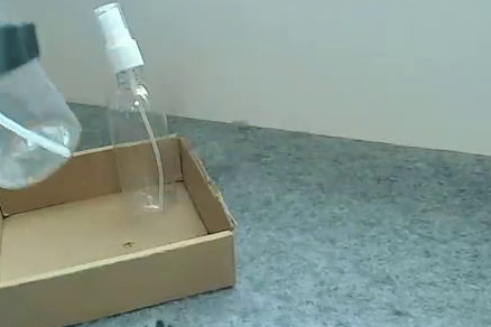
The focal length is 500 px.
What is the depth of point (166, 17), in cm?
49.0
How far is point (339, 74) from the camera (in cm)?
43.8
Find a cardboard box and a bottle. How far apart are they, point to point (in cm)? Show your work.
Cardboard box: pixel (61, 255), depth ≈ 35.1 cm
Bottle: pixel (136, 123), depth ≈ 35.0 cm
Difference across the image ≈ 10.6 cm
Depth difference = 35.1 − 35.0 = 0.1 cm
Straight-line distance = √(difference across the image² + depth difference²) = √(10.6² + 0.1²) = 10.6 cm
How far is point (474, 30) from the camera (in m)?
0.37
